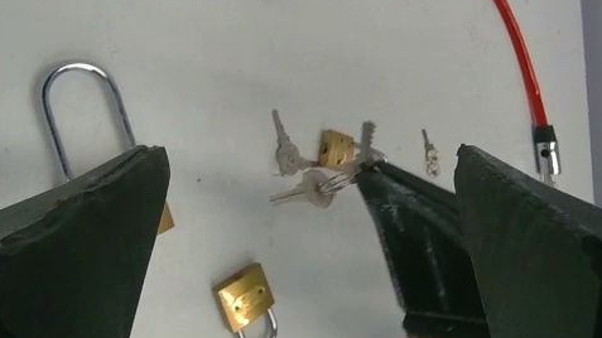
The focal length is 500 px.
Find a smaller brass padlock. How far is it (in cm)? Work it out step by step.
Pixel: (245, 297)
Edges: (227, 321), (273, 302)
Apparent size = sqrt((273 - 227)^2 + (321 - 302)^2) = 50 px
Physical size ≈ 3.4 cm
Depth = focal length * physical size / apparent size = 500 * 3.4 / 50 = 34.0 cm
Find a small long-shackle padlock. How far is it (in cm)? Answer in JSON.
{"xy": [87, 67], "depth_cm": 29.7}
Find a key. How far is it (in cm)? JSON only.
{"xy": [309, 189], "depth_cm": 38.9}
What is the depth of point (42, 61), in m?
0.28
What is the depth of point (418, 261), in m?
0.23
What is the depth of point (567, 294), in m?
0.08
